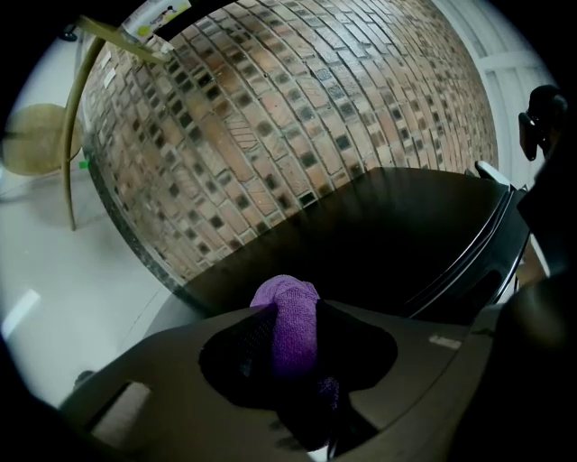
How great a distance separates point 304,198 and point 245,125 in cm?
27.9

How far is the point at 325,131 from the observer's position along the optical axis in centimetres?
34.0

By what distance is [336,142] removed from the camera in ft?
1.160

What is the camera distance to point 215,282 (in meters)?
0.377

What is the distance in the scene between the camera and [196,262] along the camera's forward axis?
0.495 meters

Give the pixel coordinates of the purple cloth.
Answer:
(288, 302)

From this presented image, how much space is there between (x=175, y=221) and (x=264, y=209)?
1.153ft

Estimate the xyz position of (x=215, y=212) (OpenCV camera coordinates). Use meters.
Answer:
(-0.256, -0.065, 0.419)

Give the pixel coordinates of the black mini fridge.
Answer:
(379, 235)

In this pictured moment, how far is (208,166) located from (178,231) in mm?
279

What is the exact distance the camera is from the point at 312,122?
327 millimetres

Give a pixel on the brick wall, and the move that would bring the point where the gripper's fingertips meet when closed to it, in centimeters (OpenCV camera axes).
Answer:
(271,118), offset (-6.6, -37.4, 20.8)

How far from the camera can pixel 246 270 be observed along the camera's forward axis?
13.20 inches

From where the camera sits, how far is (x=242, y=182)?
388 millimetres

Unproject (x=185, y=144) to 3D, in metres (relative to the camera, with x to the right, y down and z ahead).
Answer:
(-0.338, -0.275, 0.320)

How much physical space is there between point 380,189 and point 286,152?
0.269 m

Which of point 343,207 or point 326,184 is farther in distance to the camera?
point 326,184

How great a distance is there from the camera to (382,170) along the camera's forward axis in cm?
32.2

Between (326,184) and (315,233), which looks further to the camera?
(326,184)
